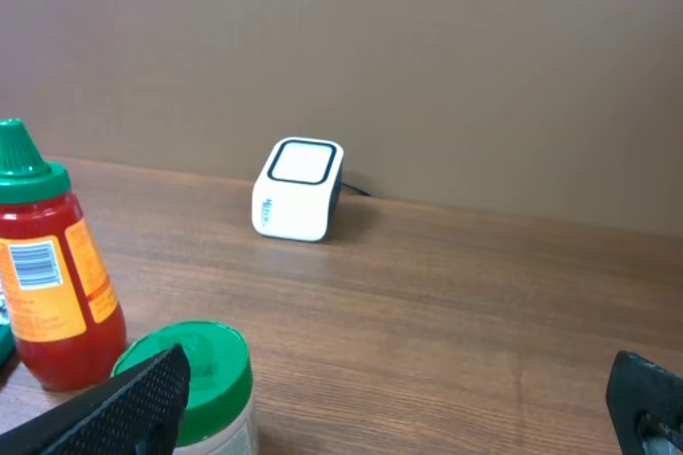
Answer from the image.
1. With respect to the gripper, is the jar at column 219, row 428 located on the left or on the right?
left
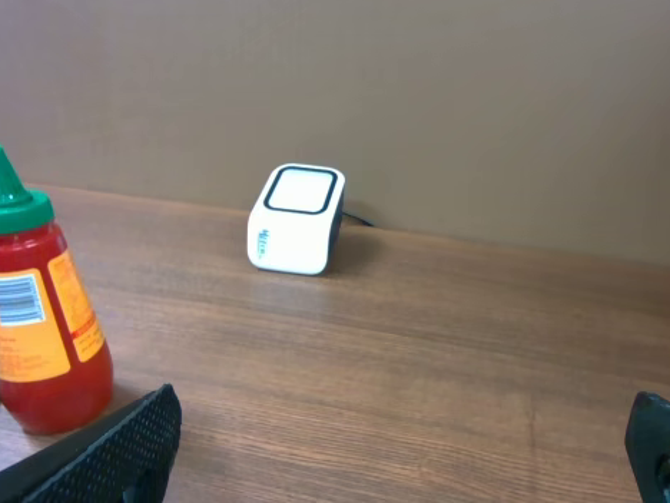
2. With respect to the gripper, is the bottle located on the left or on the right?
left
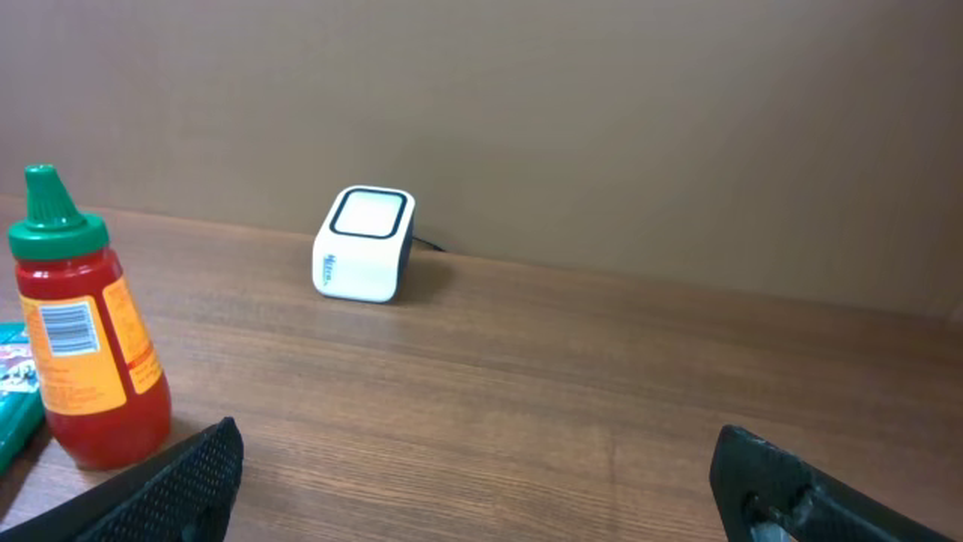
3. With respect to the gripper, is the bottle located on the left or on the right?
left
